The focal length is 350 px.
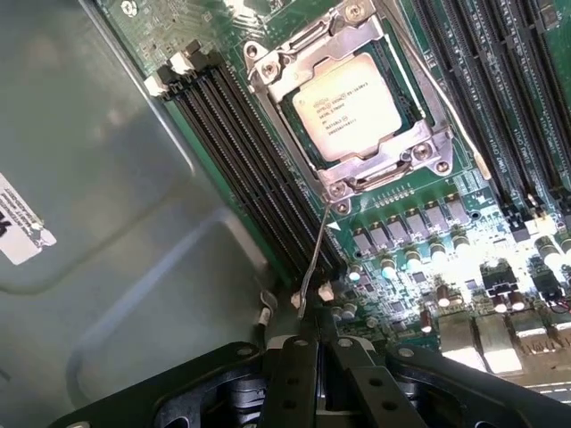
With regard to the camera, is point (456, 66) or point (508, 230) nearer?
point (456, 66)

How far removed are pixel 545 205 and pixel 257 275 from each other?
15.8 cm

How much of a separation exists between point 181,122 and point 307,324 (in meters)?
0.136

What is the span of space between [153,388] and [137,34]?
0.583ft

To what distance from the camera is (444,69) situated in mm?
149

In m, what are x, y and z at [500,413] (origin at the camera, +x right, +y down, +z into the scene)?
(0.047, 0.043, 0.076)

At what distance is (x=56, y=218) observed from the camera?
0.426ft

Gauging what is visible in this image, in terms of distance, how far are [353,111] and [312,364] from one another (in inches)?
4.56

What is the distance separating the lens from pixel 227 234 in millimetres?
216

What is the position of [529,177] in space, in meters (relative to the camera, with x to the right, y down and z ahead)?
(0.112, -0.018, 0.159)

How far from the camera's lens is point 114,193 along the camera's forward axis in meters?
0.155

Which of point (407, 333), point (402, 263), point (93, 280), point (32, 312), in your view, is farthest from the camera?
point (407, 333)

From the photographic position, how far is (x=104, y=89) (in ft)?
0.563

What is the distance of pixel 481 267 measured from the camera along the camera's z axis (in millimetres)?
191

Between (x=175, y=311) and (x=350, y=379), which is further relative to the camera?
(x=175, y=311)

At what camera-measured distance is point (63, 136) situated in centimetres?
14.4

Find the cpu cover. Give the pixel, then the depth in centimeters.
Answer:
(393,152), 16.7 centimeters

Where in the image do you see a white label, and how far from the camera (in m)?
[18,224], 0.118 m

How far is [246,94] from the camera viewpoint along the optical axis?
183 mm
